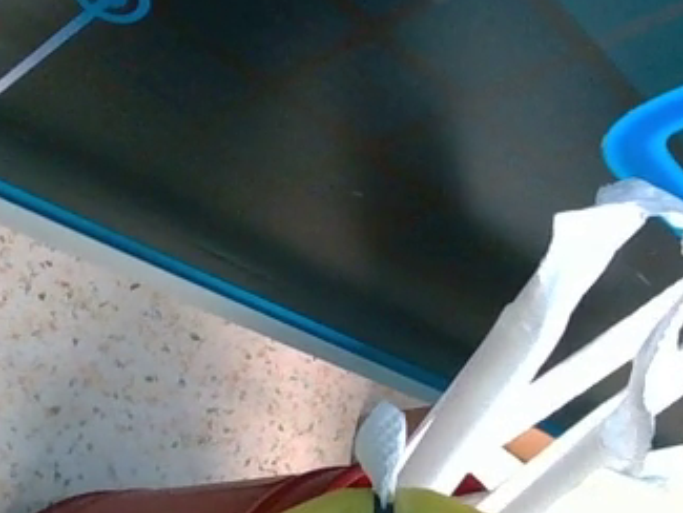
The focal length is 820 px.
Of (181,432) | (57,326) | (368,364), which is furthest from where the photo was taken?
(368,364)

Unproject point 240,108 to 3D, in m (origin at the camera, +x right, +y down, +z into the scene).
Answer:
(-0.028, -0.041, 0.225)

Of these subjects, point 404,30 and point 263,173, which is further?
point 263,173

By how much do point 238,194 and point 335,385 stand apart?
10.6 cm

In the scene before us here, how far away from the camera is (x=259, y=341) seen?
1.022 ft

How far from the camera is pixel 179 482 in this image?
0.270 metres

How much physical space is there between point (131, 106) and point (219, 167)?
0.036 m

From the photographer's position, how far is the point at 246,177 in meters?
0.256

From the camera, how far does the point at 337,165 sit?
24.7cm

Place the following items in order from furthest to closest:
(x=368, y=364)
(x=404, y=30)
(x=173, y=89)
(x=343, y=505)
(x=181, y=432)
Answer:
(x=368, y=364) > (x=181, y=432) > (x=173, y=89) > (x=404, y=30) > (x=343, y=505)

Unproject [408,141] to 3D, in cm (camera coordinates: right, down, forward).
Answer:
(1.9, -3.3, 23.4)

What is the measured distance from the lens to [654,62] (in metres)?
0.196

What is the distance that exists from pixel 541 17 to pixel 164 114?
4.16 inches

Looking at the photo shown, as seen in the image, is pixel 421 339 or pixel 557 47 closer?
pixel 557 47

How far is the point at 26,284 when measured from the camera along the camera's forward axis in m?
0.249

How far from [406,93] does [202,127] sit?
6.0 cm

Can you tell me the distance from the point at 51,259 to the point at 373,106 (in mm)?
113

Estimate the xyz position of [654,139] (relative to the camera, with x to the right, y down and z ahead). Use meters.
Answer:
(0.088, -0.033, 0.225)

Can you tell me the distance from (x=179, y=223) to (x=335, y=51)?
10.8cm

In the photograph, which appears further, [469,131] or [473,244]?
[473,244]

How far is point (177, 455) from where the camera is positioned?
27.2cm

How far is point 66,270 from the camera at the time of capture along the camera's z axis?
25.9cm

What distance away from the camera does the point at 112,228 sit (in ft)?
0.940
